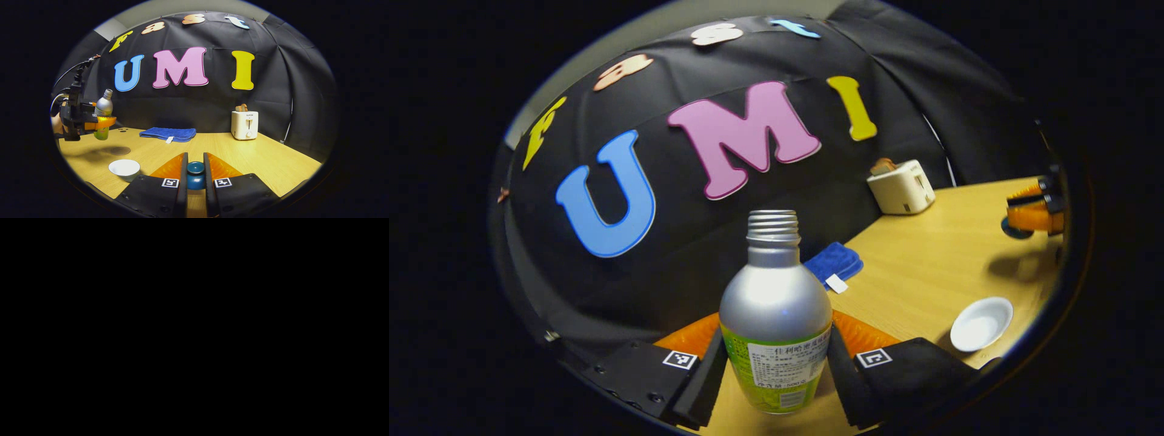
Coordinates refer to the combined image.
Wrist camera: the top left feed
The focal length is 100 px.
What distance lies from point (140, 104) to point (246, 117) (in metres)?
0.723

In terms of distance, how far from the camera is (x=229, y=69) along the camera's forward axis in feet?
1.791

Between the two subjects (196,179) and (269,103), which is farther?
(269,103)

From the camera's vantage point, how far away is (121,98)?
2.184 ft

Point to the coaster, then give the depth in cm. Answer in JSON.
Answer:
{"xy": [120, 150], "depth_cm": 30.1}

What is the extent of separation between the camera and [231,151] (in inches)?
13.53

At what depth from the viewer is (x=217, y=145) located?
1.400 ft

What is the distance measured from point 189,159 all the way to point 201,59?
0.622 metres

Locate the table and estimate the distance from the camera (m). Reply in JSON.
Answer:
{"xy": [237, 151], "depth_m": 0.336}

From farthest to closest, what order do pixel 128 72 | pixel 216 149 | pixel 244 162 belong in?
1. pixel 128 72
2. pixel 216 149
3. pixel 244 162

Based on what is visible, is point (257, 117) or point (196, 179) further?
point (257, 117)

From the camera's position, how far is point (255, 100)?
1.835 feet

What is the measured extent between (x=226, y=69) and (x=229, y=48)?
198 millimetres

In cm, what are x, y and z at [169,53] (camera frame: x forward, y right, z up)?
(55.0, -17.6, 46.1)

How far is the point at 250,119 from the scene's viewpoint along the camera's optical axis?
1.360ft

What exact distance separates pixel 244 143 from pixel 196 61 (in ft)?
2.004

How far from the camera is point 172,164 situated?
10.0 cm

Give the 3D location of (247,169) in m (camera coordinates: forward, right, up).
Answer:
(0.201, 0.149, -0.187)

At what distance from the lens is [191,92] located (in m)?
0.617

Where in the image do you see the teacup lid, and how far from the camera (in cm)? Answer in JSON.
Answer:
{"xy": [195, 175], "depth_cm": 8.7}
